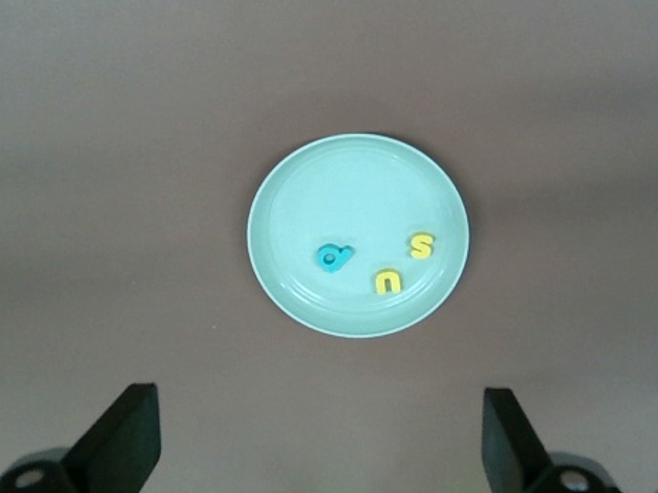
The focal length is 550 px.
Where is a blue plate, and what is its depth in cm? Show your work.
Position in the image: (356, 221)
Endpoints: (248, 235), (467, 235)
Span in the image = 467 - 248 = 219 px
Actual span ~ 19.7 cm
Depth = focal length * actual span / span in the image = 550 * 19.7 / 219 = 49.5 cm
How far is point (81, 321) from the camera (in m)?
0.554
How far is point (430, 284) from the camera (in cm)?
52.1
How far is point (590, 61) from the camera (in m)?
0.463
